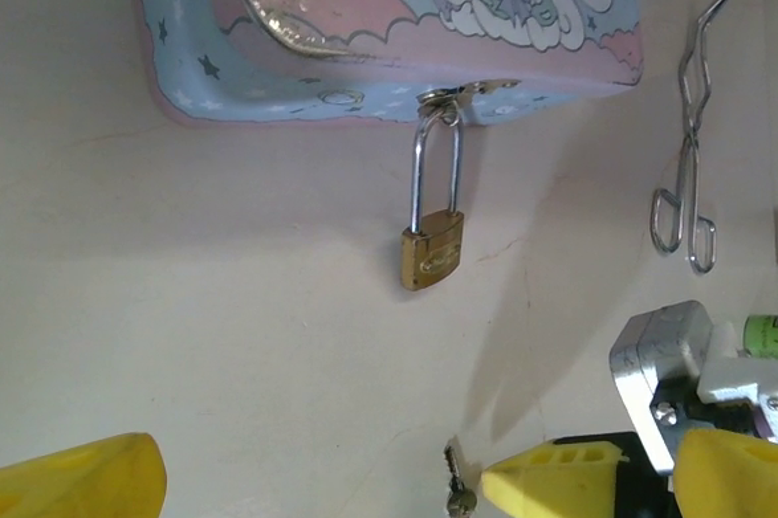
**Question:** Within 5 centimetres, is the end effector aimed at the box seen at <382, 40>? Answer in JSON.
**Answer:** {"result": false}

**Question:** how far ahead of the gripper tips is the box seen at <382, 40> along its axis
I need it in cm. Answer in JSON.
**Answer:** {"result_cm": 6.6}

